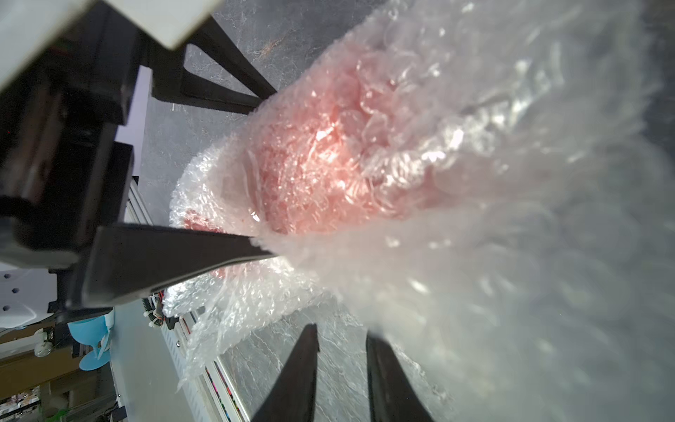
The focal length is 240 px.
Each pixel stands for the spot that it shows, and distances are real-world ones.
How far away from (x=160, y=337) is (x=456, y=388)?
1.736 ft

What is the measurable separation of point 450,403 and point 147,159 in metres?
0.619

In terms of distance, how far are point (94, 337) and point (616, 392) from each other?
1.022 m

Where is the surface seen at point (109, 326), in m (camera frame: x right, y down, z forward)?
(-0.667, 0.328, 0.685)

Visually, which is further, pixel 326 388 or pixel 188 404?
pixel 188 404

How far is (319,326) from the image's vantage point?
7.64 inches

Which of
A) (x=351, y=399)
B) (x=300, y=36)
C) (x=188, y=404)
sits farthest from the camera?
(x=188, y=404)

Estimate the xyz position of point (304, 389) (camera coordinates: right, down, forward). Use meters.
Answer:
(-0.010, 0.048, 0.066)

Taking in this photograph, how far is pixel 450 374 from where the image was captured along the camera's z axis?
12.5cm

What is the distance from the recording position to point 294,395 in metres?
0.061

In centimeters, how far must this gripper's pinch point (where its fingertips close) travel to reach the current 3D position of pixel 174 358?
45.6

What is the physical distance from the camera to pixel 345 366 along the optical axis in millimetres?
178

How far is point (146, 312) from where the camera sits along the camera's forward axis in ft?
1.542

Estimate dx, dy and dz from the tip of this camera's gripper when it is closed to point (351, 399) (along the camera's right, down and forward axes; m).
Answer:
(0.009, 0.083, 0.080)

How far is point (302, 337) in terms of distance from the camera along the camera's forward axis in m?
0.083

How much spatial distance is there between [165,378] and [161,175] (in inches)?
13.62

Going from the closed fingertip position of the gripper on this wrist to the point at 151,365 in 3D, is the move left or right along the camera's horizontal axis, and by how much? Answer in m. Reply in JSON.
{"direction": "left", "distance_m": 0.382}

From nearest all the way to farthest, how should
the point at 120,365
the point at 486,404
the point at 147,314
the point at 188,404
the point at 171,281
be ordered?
1. the point at 171,281
2. the point at 486,404
3. the point at 188,404
4. the point at 147,314
5. the point at 120,365

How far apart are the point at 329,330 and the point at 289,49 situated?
0.754 ft

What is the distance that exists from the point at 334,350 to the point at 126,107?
0.187 m

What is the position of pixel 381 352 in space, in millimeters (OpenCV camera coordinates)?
(14, 44, 76)

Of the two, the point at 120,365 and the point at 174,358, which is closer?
the point at 174,358

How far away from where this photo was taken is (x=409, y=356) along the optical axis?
0.472 feet

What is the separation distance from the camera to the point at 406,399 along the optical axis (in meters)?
0.060

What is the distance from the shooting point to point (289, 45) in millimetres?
217

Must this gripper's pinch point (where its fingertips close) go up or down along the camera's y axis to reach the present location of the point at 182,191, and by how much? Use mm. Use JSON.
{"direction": "up", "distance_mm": 59}
